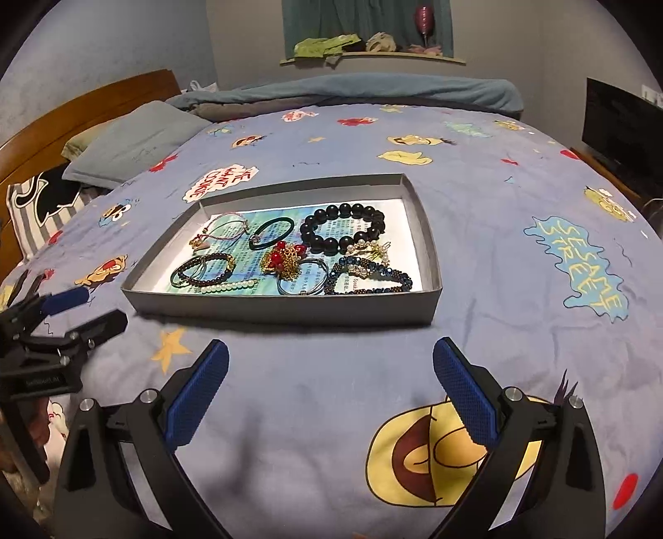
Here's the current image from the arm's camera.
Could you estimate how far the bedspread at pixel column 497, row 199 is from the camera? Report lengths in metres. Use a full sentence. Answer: Relative to the camera, the bedspread at pixel column 497, row 199 sits at a depth of 0.281 metres.
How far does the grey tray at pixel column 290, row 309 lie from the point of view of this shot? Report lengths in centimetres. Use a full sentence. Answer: The estimated depth of the grey tray at pixel column 290, row 309 from the camera is 17.0 centimetres.
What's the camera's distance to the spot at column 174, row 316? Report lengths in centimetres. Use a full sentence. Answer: From the lens, the spot at column 174, row 316 is about 20.8 centimetres away.
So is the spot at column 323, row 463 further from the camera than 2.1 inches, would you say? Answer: yes
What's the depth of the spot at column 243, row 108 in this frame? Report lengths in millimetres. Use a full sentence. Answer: In camera coordinates, the spot at column 243, row 108 has a depth of 1012 millimetres.
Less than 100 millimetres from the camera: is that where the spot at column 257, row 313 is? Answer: no
